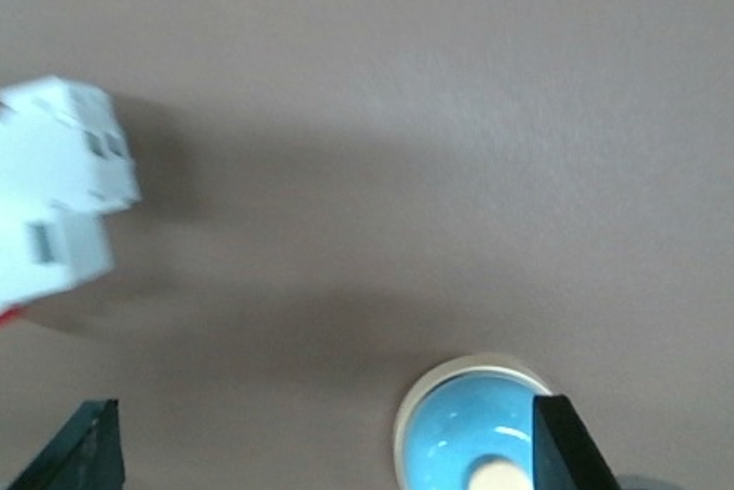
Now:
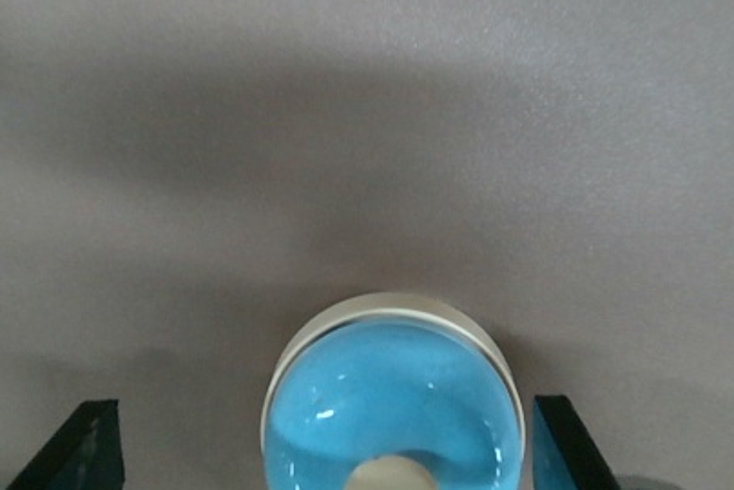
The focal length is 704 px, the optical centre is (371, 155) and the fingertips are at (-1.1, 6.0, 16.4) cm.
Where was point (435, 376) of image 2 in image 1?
[516, 409]
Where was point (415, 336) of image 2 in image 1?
[500, 384]
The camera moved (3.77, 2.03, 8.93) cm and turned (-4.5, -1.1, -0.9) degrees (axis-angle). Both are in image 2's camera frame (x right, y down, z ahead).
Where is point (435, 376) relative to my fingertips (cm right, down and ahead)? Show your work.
Match in image 1: (516, 409)
Lens distortion: small
Corrected for the turn = (516, 409) rotated by (4.5, 1.1, 0.9) degrees = (523, 351)
Shift in x = 523 - 435 = 88 px
Pixels from centre = 523 - 371 = 152 px
Depth = (focal length · move right - pixels from centre · move ahead) / shift = (704 · 3.77 - 152 · 8.93) / 88 = (2654.08 - 1357.36) / 88 = 1296.72 / 88 = 14.7 cm
Right of the camera = (x - centre x) · depth / focal length = (435 - 371) · 14.7 / 704 = 1.3 cm
Down from the camera = (y - centre y) · depth / focal length = (376 - 155) · 14.7 / 704 = 4.6 cm
From the fingertips = (right, down, depth) - fingertips = (1.3, 4.6, 14.7) - (-1.1, 6.0, 16.4) = (2.4, -1.4, -1.7) cm
Between the fingers? maybe
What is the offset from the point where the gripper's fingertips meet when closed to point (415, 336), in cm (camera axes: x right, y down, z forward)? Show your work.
Match in image 1: (500, 384)
Lens distortion: small
Corrected for the turn = (500, 384) rotated by (4.5, 1.1, 0.9) degrees = (508, 327)
Shift in x = 508 - 415 = 93 px
Pixels from centre = 508 - 371 = 137 px
Depth = (focal length · move right - pixels from centre · move ahead) / shift = (704 · 3.77 - 137 · 8.93) / 93 = (2654.08 - 1223.41) / 93 = 1430.67 / 93 = 15.4 cm
Right of the camera = (x - centre x) · depth / focal length = (415 - 371) · 15.4 / 704 = 1.0 cm
Down from the camera = (y - centre y) · depth / focal length = (336 - 155) · 15.4 / 704 = 4.0 cm
From the fingertips = (right, down, depth) - fingertips = (1.0, 4.0, 15.4) - (-1.1, 6.0, 16.4) = (2.1, -2.0, -1.0) cm
Between the fingers? no
